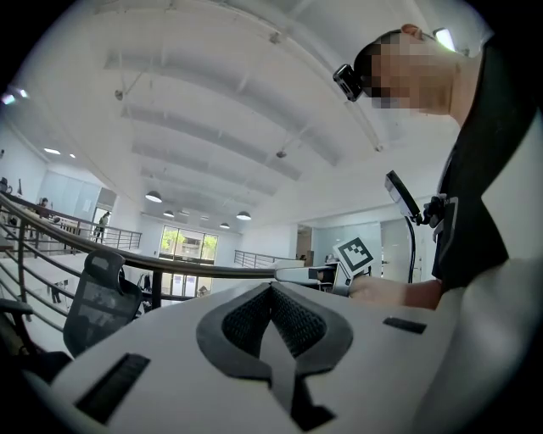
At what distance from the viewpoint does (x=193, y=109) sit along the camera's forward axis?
2028 millimetres

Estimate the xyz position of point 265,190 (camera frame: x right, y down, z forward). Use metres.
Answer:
(-0.286, -1.065, 4.967)

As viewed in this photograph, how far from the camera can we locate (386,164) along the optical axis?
2.084 meters

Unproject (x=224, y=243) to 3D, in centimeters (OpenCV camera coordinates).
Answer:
(-261.5, 144.7, 666.9)

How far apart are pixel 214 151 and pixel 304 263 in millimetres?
4166

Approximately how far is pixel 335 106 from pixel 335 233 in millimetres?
4138

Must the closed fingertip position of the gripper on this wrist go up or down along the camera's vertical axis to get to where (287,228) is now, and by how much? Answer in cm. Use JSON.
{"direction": "down", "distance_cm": 35.7}

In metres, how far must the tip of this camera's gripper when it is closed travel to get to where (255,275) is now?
0.940

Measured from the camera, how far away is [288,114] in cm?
208.2

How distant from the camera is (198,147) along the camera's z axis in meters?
3.128

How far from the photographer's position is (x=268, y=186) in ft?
16.037

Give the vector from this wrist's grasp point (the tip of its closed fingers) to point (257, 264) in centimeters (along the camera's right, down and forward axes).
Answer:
(-66.7, 206.2, 534.2)

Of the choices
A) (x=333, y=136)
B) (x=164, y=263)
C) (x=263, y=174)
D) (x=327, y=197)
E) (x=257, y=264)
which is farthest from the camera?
(x=257, y=264)

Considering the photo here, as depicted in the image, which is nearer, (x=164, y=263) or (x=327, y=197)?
(x=164, y=263)

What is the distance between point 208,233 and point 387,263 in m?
7.853

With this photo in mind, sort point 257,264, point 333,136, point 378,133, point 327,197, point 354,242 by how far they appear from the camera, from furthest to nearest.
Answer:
point 257,264, point 327,197, point 333,136, point 378,133, point 354,242

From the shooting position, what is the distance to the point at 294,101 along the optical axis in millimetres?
1808

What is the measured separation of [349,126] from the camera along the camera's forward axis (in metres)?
2.031

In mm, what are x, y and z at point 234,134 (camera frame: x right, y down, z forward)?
(-935, -2059, 2784)

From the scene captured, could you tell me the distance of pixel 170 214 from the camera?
5.048 metres

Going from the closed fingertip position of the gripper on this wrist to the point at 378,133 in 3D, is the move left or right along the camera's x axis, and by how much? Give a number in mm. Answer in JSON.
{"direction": "right", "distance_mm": 2010}

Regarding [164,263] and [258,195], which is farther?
[258,195]

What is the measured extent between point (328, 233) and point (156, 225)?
8303mm

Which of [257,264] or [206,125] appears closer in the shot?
[206,125]

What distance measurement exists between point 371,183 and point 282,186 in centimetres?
303.8

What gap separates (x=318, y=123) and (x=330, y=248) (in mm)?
4216

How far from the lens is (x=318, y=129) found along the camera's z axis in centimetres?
229.4
